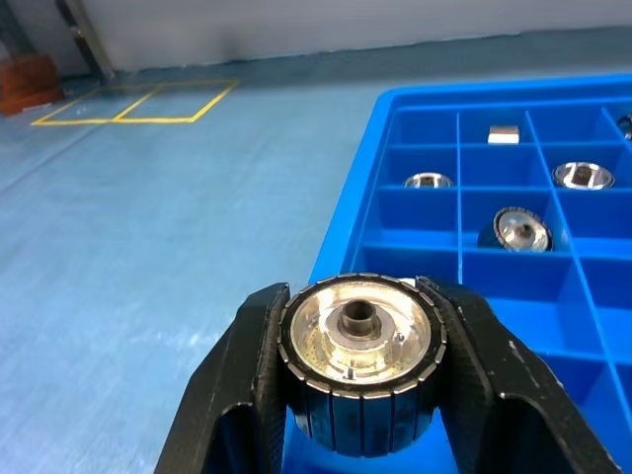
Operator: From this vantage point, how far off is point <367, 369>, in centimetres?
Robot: 7.5 cm
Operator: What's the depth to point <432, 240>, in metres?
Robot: 0.247 m
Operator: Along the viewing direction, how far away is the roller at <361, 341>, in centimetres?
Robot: 7.9 cm
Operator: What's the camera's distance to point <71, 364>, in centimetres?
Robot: 26.4 cm
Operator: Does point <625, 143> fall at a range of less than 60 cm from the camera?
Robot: Yes
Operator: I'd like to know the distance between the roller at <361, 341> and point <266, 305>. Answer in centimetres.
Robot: 2.2 cm
